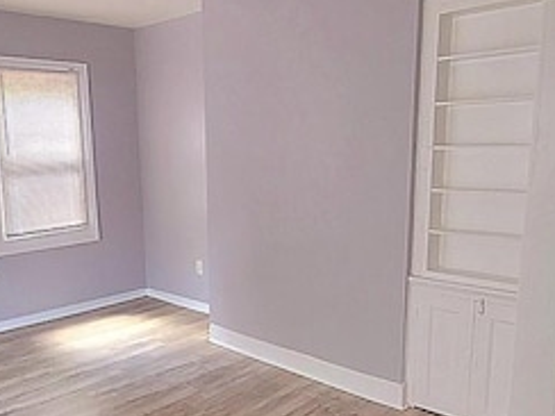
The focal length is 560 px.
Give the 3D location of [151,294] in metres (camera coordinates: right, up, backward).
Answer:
(-1.28, -0.87, -5.41)

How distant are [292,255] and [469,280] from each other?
1.10 metres

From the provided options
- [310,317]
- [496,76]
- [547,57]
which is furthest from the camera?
[310,317]

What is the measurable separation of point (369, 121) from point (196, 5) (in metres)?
1.98

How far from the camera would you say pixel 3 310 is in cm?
434

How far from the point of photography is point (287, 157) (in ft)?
11.5

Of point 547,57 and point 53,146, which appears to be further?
point 53,146

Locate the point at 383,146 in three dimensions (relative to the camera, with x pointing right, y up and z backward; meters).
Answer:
(0.54, 0.31, -3.09)

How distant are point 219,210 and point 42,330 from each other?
1854mm

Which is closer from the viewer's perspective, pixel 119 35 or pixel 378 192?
pixel 378 192

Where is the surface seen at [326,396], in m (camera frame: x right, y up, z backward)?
(0.27, -1.13, -3.29)

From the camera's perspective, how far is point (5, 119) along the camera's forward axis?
4330 mm

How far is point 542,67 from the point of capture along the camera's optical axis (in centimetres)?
221

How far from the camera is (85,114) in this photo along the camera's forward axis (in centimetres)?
483

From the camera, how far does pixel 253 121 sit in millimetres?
3680

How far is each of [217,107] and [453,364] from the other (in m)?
2.22

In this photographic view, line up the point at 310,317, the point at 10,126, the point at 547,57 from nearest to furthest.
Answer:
the point at 547,57 < the point at 310,317 < the point at 10,126

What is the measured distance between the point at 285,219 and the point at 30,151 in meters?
2.35

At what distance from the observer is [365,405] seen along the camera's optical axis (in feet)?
10.4

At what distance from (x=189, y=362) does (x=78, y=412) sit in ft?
3.04

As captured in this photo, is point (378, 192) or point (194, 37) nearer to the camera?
point (378, 192)

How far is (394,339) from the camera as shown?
10.3ft

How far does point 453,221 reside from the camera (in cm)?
304
